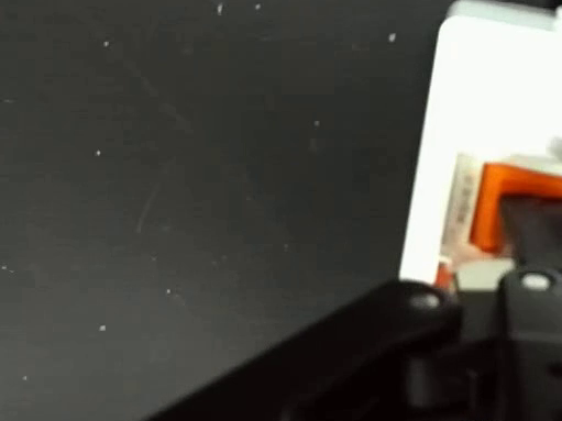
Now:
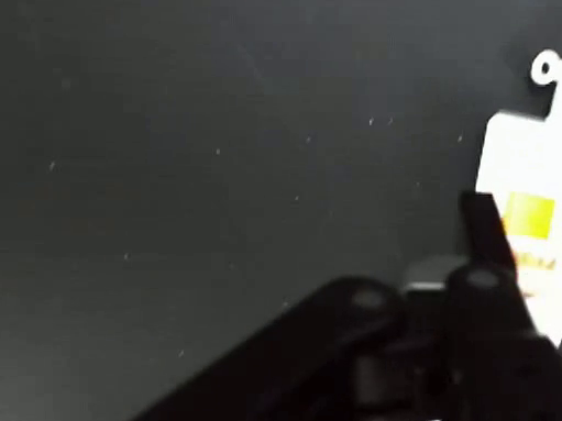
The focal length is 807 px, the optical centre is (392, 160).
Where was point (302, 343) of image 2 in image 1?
on the gripper
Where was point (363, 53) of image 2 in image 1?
out of view
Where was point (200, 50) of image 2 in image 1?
out of view
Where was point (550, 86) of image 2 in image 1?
out of view
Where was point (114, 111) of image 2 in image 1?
out of view
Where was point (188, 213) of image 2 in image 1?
out of view
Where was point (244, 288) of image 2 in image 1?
[27, 306]
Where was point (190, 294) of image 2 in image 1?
out of view
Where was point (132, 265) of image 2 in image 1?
out of view
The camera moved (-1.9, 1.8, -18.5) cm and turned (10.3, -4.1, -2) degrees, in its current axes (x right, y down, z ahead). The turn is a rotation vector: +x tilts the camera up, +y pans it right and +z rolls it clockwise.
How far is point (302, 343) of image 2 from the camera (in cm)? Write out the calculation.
Same point in image 1: it moves with the camera, so can't triangulate
Estimated depth: about 10.9 cm
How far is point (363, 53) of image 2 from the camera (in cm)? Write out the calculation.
Same point in image 1: out of view, so can't triangulate
Estimated depth: about 39.7 cm
